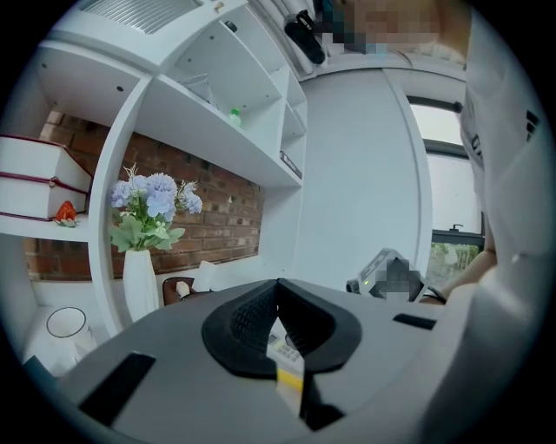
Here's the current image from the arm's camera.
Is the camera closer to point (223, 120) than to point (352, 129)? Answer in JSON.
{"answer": true}

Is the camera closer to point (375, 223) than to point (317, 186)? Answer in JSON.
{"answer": true}

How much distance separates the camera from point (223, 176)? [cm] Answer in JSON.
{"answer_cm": 60.2}

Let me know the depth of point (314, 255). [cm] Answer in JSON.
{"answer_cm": 63.6}

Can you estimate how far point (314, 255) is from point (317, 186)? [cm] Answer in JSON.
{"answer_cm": 36.0}

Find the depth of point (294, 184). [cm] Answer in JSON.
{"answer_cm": 66.4}

